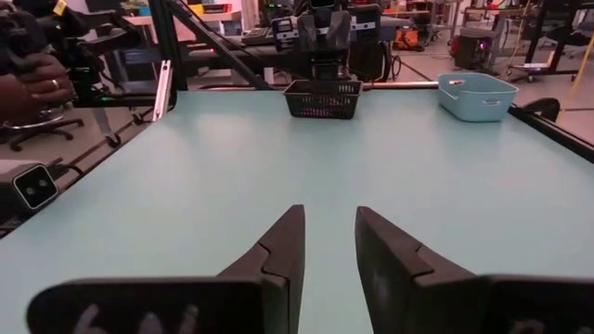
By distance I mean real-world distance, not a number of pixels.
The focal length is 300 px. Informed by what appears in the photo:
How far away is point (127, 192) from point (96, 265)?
134mm

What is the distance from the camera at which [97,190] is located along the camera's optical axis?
405mm

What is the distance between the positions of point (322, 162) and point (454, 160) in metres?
0.190

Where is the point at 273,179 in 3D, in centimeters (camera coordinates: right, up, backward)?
(-3.8, -1.7, -40.7)

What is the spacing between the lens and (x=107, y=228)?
33.4 cm

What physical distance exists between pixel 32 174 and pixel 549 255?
55.7 centimetres

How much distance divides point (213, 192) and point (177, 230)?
0.245ft

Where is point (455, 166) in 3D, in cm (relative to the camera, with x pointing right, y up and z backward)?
(21.5, 0.1, -41.8)

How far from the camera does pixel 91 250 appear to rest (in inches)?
11.87

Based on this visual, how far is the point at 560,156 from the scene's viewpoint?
43.5 centimetres

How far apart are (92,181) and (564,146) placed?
2.367ft

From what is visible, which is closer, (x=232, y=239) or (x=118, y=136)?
(x=232, y=239)

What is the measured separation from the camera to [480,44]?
2.189 m

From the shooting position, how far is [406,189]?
369 mm

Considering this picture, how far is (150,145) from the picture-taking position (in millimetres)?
533

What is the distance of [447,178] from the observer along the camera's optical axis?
390 millimetres

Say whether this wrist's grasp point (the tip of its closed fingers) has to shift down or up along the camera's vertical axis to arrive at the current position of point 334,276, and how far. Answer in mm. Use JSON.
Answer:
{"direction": "down", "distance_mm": 77}

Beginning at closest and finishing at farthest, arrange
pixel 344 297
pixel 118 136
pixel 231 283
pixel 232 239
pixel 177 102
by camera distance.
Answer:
pixel 231 283, pixel 344 297, pixel 232 239, pixel 118 136, pixel 177 102

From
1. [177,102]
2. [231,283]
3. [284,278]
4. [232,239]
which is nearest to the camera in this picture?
[231,283]

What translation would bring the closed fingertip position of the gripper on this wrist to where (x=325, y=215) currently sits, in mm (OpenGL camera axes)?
(16, -35, -225)

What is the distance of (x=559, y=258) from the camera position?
26.0cm

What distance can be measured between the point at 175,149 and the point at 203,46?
0.330 m

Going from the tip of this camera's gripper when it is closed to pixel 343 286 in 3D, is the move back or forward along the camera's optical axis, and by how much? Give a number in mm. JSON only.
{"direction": "forward", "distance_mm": 142}

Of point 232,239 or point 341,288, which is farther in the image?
point 232,239

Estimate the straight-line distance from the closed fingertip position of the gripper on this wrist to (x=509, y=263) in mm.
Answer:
236

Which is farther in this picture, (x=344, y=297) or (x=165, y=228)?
(x=165, y=228)

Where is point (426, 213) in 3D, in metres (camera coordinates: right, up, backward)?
(0.136, -0.051, -0.326)
